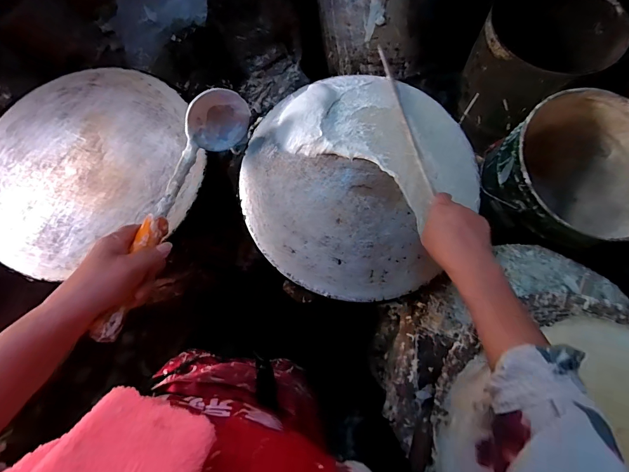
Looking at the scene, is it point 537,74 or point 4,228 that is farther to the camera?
point 537,74

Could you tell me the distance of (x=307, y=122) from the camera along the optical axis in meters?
0.566

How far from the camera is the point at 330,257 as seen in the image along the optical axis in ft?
1.771

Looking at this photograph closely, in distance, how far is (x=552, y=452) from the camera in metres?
0.283

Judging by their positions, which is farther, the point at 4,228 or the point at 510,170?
the point at 510,170

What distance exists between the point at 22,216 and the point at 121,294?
13.28 inches

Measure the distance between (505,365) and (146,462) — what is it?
0.309 meters

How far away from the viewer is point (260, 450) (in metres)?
0.306

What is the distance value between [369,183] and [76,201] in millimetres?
455

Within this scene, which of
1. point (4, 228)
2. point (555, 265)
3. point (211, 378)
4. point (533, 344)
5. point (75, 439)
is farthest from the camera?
point (555, 265)

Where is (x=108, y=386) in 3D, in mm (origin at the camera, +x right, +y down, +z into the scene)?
(-706, 515, 1290)

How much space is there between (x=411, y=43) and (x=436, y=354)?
0.658 meters

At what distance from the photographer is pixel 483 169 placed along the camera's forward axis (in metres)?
0.784

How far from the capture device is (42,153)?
22.96 inches

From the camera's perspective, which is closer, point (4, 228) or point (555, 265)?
point (4, 228)

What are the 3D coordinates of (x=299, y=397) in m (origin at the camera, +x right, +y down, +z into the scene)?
(-0.023, 0.258, 0.597)

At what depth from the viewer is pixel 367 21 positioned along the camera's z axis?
2.508ft

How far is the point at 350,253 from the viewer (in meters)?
0.539

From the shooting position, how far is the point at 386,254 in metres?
0.539

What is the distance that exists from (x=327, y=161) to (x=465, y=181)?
0.719 ft

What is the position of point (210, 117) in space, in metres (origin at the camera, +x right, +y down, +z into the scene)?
(-0.157, -0.181, 0.538)

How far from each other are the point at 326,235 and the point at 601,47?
79.0 centimetres

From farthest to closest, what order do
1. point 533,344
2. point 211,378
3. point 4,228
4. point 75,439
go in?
point 4,228 > point 211,378 > point 533,344 > point 75,439
